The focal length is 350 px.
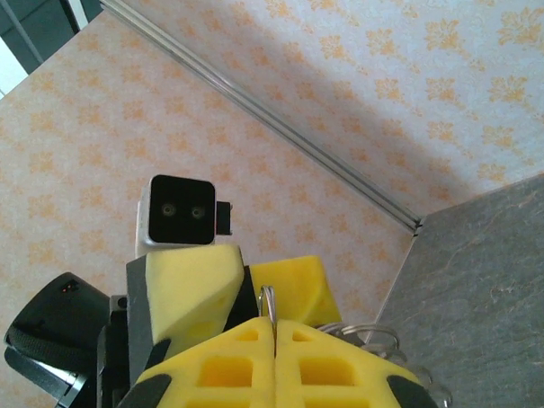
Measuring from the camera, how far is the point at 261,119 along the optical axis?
2.902ft

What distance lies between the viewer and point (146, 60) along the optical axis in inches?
33.73

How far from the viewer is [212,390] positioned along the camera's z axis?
5.9 cm

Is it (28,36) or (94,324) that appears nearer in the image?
(94,324)

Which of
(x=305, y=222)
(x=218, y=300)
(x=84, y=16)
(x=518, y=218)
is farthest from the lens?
(x=84, y=16)

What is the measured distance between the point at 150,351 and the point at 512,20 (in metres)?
0.536

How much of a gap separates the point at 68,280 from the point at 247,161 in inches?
24.90

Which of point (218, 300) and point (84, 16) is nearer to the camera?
point (218, 300)

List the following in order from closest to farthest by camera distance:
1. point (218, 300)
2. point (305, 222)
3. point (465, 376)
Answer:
point (218, 300), point (465, 376), point (305, 222)

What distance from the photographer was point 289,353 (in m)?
0.071

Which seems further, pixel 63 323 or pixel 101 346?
pixel 63 323

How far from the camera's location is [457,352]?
49.7 cm

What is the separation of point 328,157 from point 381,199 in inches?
6.86

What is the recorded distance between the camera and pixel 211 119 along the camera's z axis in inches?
33.91

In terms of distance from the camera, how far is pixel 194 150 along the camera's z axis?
83.2cm

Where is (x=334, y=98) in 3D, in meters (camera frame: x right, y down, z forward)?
(0.128, -0.218, 0.723)

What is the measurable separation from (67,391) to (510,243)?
59.5cm

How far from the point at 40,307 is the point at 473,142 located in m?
0.659

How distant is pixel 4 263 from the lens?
689 millimetres

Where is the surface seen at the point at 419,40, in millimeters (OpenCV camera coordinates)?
(220, -244, 517)

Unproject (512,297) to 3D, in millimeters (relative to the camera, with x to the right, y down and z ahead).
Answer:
(331, 128, 473)

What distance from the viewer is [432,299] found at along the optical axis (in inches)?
24.60

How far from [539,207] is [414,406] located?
0.617 meters
